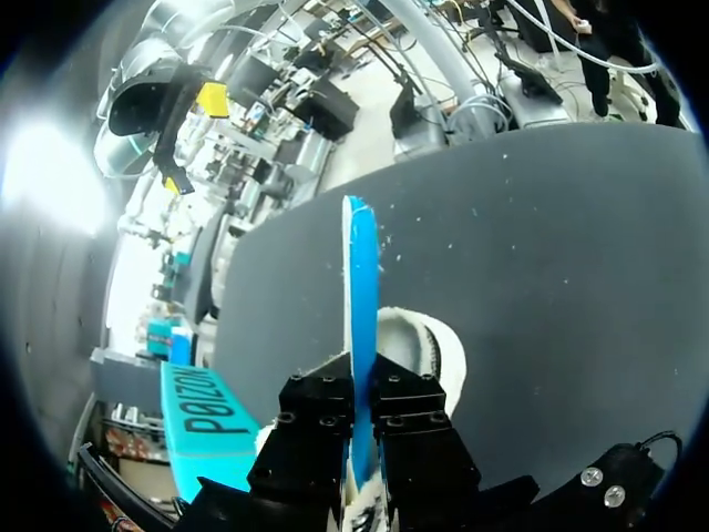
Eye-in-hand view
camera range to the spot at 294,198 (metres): 1.975
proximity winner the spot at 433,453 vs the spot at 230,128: spot at 433,453
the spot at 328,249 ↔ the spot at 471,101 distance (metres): 0.830
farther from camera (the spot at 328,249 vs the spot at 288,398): spot at 328,249
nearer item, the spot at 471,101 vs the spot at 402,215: spot at 402,215
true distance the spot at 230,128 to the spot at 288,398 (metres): 2.210
